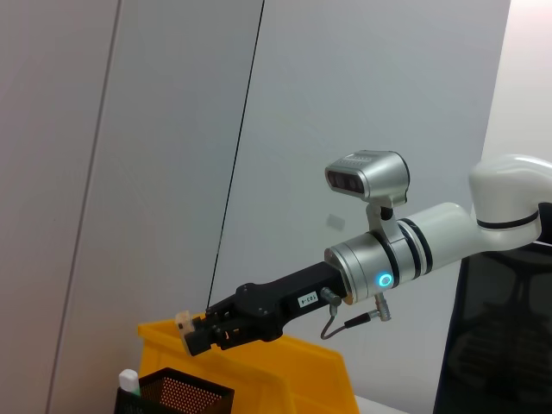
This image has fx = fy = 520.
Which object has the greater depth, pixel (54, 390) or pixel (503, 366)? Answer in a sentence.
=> Given pixel (54, 390) and pixel (503, 366), the farther one from the lens is pixel (503, 366).
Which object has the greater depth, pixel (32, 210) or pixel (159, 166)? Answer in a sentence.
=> Given pixel (32, 210) and pixel (159, 166), the farther one from the lens is pixel (159, 166).
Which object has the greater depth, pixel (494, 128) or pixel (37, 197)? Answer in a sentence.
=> Given pixel (494, 128) and pixel (37, 197), the farther one from the lens is pixel (494, 128).
